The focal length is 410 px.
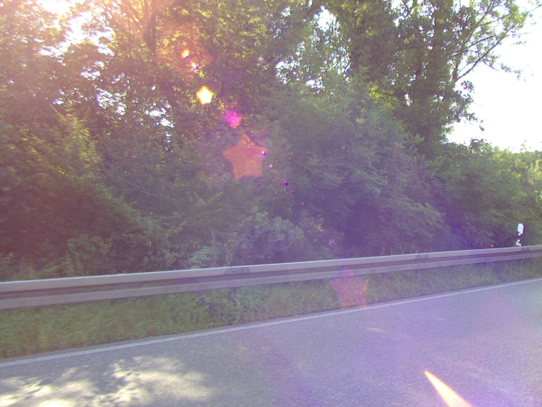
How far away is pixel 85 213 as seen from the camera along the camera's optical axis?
9.86m

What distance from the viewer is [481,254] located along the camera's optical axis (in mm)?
9174

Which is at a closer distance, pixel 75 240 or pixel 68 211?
pixel 75 240

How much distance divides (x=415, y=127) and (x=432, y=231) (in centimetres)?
383

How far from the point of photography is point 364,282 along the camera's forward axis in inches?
300

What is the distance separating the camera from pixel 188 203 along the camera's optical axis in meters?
8.78

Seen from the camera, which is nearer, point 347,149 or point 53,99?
point 347,149

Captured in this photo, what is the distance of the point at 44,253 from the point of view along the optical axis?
799 centimetres

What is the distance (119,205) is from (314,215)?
4.37m

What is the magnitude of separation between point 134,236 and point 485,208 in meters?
8.83

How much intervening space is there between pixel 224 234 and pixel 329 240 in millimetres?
4022

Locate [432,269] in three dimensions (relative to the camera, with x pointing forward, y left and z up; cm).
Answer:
(887, -362, -143)

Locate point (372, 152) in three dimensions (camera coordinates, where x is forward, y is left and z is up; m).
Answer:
(11.02, -2.79, 1.34)

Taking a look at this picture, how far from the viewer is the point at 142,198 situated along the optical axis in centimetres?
881

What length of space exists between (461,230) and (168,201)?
7360 millimetres

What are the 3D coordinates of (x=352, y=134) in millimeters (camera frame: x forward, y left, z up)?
(9875, -1992, 1604)

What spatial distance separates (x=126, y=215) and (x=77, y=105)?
21.7 feet

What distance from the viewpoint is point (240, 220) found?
29.5 ft

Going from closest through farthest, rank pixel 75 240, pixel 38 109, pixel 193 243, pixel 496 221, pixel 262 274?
pixel 262 274 → pixel 75 240 → pixel 193 243 → pixel 496 221 → pixel 38 109

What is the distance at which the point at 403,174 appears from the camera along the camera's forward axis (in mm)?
10473

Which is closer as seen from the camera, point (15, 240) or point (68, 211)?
point (15, 240)

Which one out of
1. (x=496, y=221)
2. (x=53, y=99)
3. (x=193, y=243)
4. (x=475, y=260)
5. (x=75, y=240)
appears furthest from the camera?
(x=53, y=99)

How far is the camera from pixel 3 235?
8.10 meters
